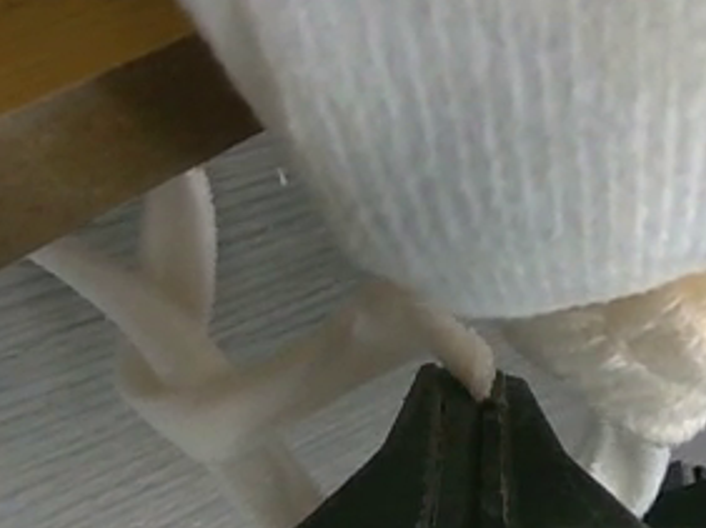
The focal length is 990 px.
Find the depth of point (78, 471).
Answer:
19.7 cm
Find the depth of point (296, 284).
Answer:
21.6 cm
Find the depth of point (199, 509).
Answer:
22.0 cm
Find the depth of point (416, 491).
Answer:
9.3 cm
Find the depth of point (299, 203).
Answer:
20.9 cm
